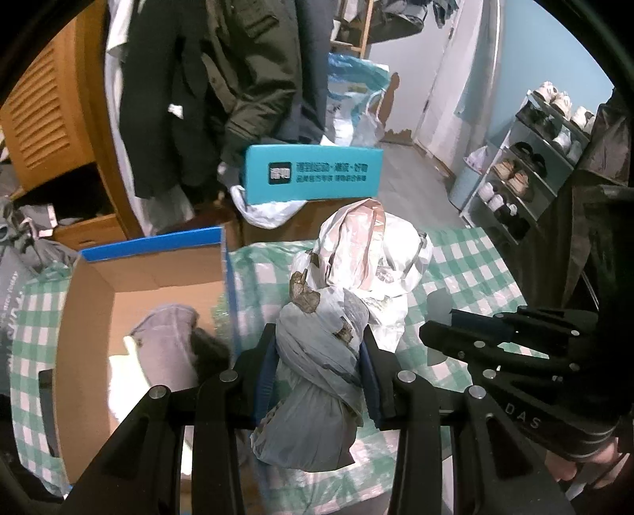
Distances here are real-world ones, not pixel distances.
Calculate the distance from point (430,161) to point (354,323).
approximately 191 cm

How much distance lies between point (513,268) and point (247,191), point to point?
approximately 105 cm

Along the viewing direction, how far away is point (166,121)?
approximately 38 cm

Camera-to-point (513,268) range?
approximately 78 cm

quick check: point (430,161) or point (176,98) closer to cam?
point (176,98)

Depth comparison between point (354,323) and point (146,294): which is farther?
point (146,294)

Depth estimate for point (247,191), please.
approximately 50 cm

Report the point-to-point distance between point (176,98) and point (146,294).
approximately 42 cm

